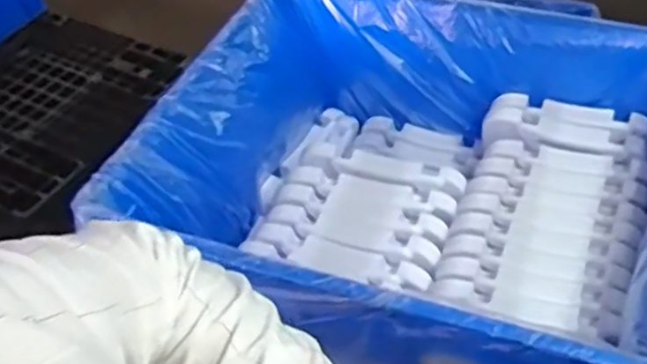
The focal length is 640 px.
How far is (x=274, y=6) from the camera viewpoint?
3.757ft

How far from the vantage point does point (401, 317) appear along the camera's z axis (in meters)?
0.68

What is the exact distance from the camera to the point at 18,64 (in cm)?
223.4

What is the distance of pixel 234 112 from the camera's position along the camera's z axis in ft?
3.30

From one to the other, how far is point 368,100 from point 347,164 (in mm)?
278

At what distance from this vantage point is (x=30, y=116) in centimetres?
206.4

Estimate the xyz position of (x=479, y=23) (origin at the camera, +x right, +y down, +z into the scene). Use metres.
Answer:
(0.252, -0.255, 1.006)

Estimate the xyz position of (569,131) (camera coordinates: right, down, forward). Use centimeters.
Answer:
(40.0, -8.3, 98.6)

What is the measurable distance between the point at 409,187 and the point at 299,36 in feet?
1.26

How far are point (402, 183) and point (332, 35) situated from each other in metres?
0.36

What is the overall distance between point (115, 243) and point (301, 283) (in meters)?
0.33

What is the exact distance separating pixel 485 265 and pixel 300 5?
0.59 m

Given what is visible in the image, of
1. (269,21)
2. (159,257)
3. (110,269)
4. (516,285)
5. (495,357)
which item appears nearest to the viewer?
(110,269)

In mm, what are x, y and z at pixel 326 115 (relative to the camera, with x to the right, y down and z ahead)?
(12, -130, 1272)

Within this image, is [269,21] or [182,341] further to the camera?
[269,21]

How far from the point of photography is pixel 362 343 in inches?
29.81

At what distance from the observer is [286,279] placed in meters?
0.71

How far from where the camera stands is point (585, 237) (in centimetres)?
83.6

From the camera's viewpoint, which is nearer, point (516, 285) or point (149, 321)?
point (149, 321)

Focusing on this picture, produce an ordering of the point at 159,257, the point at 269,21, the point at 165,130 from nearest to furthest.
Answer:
the point at 159,257 < the point at 165,130 < the point at 269,21

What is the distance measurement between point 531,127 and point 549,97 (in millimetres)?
65

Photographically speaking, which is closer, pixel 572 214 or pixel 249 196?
pixel 572 214

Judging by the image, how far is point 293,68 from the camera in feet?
3.97
